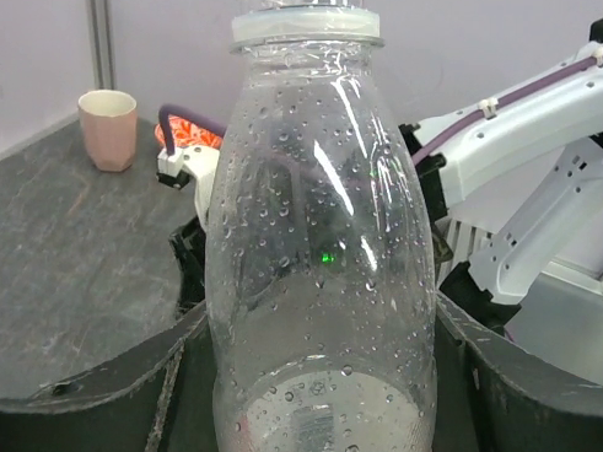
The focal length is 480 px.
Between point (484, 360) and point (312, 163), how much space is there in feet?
0.16

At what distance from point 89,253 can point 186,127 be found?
30.8cm

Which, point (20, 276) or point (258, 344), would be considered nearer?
point (258, 344)

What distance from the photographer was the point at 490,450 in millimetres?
83

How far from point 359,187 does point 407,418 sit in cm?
4.8

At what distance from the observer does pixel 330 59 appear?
9.3cm

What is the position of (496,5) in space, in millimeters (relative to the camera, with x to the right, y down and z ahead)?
(273, -309, 659)

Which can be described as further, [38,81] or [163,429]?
[38,81]

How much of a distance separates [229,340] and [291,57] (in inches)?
2.24

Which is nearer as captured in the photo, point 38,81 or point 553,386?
point 553,386

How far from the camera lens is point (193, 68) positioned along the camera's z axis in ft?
2.97

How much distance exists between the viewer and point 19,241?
0.67 m

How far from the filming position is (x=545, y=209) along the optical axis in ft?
1.56

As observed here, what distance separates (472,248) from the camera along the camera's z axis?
0.83m

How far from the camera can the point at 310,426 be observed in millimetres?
91

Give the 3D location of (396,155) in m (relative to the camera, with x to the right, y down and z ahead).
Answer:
(0.019, -0.014, 0.096)

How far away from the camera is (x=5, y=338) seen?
55.8 cm
